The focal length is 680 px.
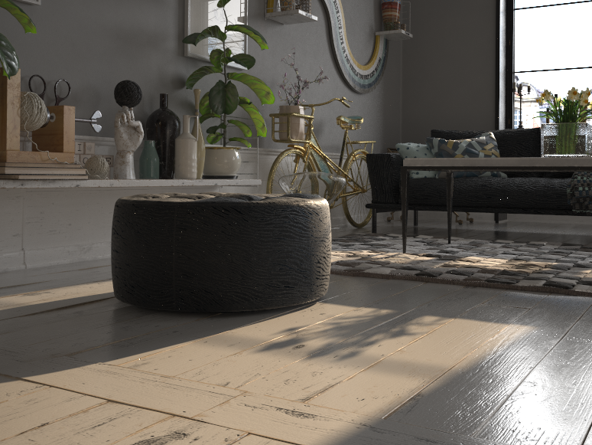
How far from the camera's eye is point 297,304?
2.10m

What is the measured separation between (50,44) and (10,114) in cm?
59

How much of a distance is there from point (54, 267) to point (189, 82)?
1324mm

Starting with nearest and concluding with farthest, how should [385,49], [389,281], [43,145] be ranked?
[389,281] < [43,145] < [385,49]

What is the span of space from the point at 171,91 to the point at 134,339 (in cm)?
231

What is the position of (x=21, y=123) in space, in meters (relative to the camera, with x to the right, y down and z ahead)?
(-1.09, -0.39, 2.73)

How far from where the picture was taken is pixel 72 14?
3187 mm

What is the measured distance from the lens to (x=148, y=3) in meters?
3.60

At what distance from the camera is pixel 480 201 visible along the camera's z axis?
444cm

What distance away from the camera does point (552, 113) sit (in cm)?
328

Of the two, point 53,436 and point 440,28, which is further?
point 440,28

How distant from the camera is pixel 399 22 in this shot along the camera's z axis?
588 cm

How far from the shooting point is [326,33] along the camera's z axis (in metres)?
5.23

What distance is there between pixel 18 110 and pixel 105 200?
0.82 meters

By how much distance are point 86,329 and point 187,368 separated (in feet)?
1.59

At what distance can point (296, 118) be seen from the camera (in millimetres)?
4447

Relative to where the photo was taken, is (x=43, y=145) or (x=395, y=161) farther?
(x=395, y=161)

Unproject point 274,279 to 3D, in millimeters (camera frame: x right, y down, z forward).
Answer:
(-62, 167, 2031)

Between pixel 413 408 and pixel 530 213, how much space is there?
11.1ft

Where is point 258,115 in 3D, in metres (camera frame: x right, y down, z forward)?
(-0.21, -0.62, 3.88)

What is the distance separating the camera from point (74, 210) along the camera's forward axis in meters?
3.27

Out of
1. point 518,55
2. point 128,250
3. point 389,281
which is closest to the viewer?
point 128,250
